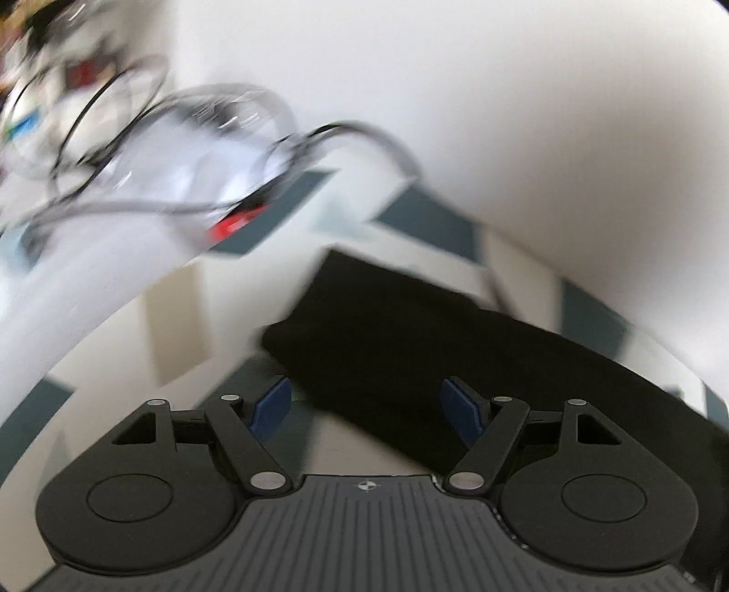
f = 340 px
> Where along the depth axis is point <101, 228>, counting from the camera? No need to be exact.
Along the camera's viewing axis, point <101, 228> is 21 cm out.
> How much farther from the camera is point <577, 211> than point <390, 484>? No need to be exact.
With point <390, 484> set to zero depth, point <577, 211> sits at 21 cm.
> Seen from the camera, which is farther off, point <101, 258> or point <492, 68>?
Between point <101, 258> and point <492, 68>, the one lying at greater depth is point <492, 68>.
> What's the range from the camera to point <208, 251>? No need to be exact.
Point <208, 251> appears at a camera distance of 25 cm.
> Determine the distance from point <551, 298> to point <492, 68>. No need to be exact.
The segment joining point <551, 298> and point <492, 68> has a length of 21 cm.
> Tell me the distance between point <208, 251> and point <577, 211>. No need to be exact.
The 3D distance between point <208, 251> and point <577, 211> comes to 33 cm.
